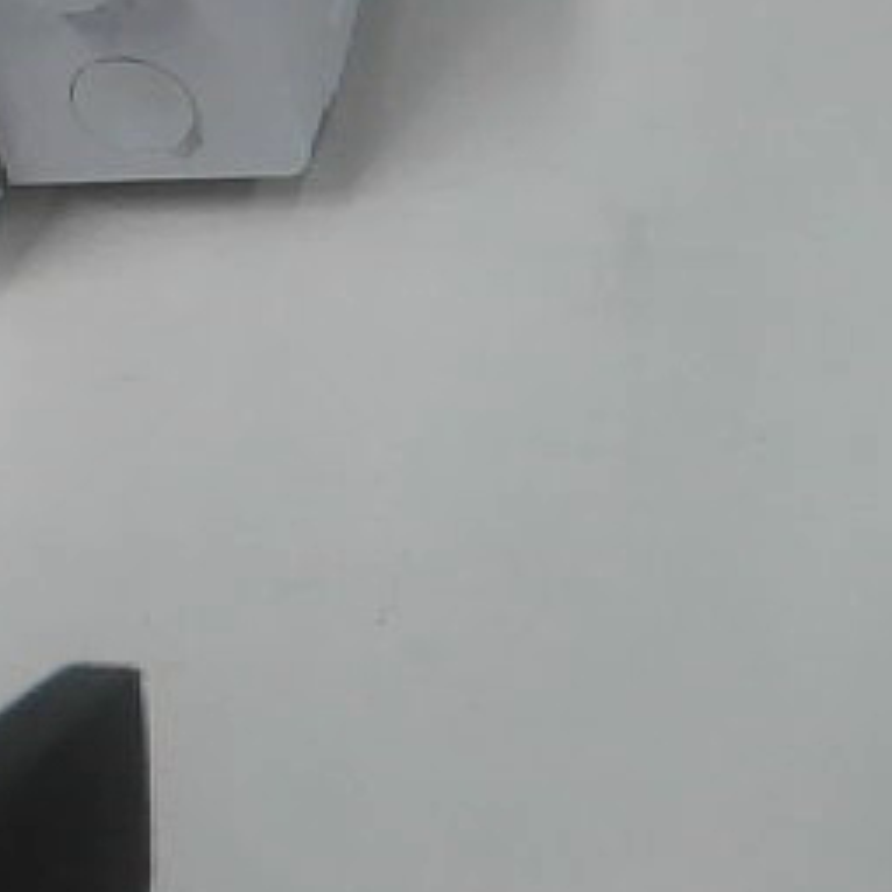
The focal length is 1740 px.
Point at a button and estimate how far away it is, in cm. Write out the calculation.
Pixel: (134, 103)
Edges: (75, 106), (194, 106)
Size in pixels = 194 - 75 = 119 px
Real size ≈ 3.4 cm
Depth = focal length · real size / size in pixels = 1740 · 3.4 / 119 = 49.7 cm
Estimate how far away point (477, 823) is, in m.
0.389
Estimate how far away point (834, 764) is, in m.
0.394
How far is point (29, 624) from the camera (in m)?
0.435
